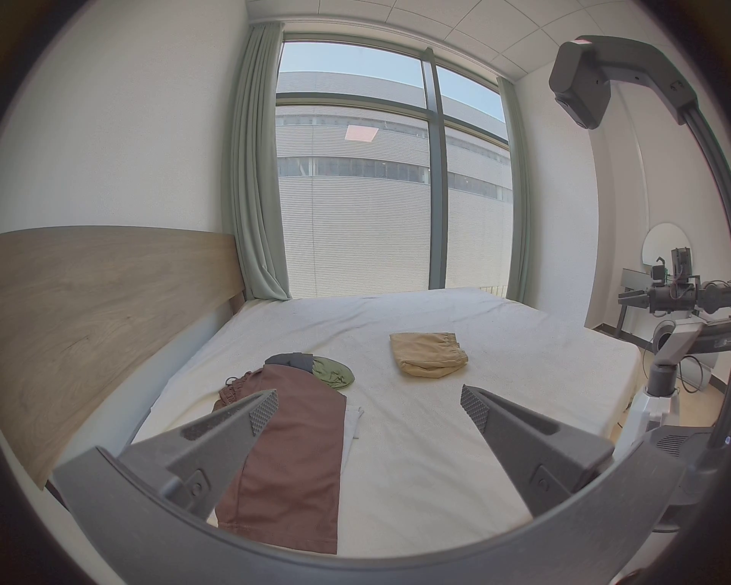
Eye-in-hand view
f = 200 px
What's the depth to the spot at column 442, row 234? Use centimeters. It's 160.8 centimeters away.
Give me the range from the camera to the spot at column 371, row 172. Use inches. Somewhere near 58.3 inches.
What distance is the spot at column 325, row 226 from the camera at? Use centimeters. 147.8 centimeters from the camera.
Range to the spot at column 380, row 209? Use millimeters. Somewhere near 1576 millimeters.
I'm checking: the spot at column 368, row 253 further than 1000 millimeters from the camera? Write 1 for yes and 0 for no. 1
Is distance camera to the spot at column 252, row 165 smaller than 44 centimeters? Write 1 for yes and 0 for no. 0
